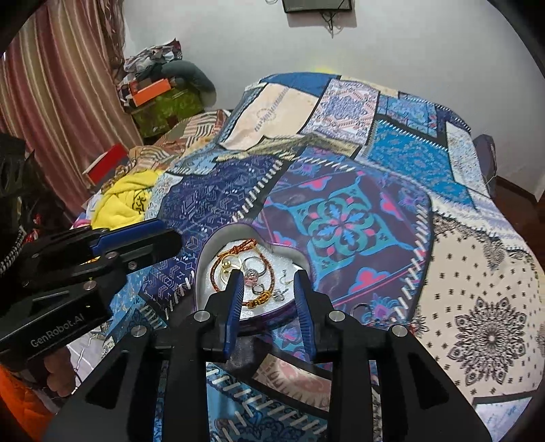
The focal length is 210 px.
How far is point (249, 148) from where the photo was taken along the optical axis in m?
0.45

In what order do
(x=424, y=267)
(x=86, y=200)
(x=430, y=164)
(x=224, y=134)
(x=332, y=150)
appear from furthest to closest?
(x=86, y=200), (x=224, y=134), (x=430, y=164), (x=332, y=150), (x=424, y=267)

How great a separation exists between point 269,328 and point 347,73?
1.38 metres

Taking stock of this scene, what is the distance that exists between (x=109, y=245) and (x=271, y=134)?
1.461ft

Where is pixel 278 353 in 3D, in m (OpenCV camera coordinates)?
(0.010, 0.102, 0.144)

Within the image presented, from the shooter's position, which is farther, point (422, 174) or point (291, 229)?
point (422, 174)

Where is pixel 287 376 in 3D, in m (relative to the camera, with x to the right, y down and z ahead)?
(0.017, 0.118, 0.132)

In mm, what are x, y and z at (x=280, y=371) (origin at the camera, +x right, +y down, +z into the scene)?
(11, 114, 135)

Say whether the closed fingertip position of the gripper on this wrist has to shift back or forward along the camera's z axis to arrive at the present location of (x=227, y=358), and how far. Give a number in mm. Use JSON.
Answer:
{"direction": "back", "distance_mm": 63}

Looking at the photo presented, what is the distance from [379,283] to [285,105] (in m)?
0.52

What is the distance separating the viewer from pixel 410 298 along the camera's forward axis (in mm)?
154

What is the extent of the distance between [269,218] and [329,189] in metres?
0.08

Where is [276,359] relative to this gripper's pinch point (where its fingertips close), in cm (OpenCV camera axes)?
(0.8, 6.9, 1.2)

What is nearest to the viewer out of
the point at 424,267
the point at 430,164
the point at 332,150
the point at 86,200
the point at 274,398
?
the point at 274,398

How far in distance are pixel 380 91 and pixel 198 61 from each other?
1421mm

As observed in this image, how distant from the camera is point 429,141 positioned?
38.7cm

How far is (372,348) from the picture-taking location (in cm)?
6.1

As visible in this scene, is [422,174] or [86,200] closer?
[422,174]

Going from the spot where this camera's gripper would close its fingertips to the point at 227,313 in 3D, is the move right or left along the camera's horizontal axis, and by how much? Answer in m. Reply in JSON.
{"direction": "left", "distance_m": 0.018}

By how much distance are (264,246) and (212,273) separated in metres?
0.05

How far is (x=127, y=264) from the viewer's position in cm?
9.8

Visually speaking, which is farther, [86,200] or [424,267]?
[86,200]

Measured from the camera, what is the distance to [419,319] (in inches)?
5.65

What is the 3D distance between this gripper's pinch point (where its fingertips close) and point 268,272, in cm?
4.3

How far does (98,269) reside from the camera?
0.08 metres

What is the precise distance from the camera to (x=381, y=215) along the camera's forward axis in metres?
0.20

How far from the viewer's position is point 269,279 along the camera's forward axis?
167 mm
